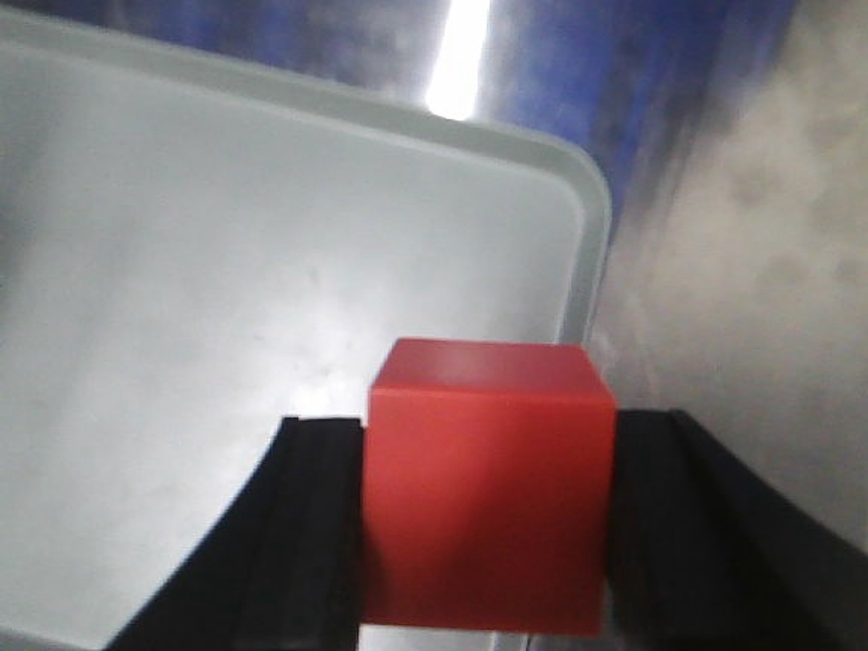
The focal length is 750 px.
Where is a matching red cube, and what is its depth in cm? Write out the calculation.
Position in the image: (490, 478)
Endpoints: (363, 479), (609, 493)
Apparent size = sqrt((609 - 363)^2 + (493 - 479)^2) = 246 px
True size ≈ 3.4 cm
Depth = focal length * true size / apparent size = 750 * 3.4 / 246 = 10.4 cm
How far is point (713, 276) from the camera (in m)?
0.331
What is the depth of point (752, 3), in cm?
36.1
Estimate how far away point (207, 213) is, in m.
0.324
